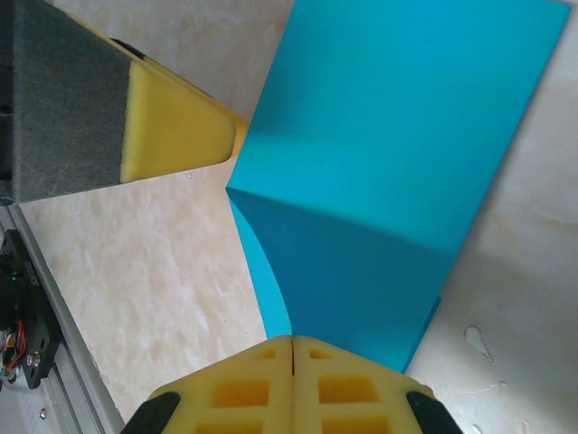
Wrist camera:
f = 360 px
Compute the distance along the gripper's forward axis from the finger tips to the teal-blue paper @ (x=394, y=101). 6.8 centimetres
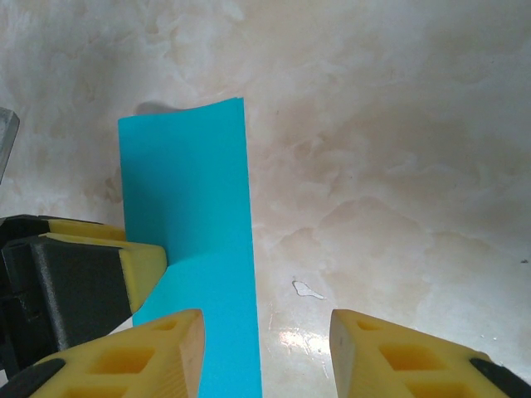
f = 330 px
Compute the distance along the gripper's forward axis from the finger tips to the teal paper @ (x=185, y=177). 11.6 centimetres
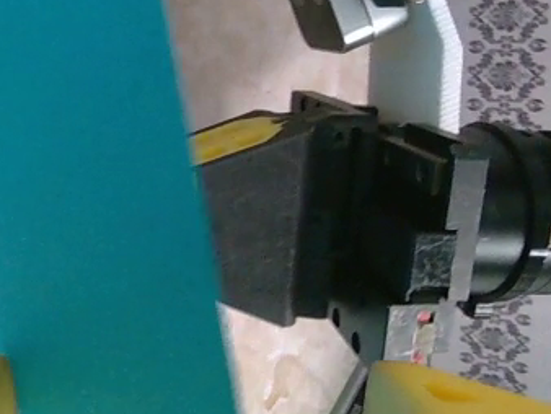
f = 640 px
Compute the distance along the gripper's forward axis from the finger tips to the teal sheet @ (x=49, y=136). 0.6 centimetres
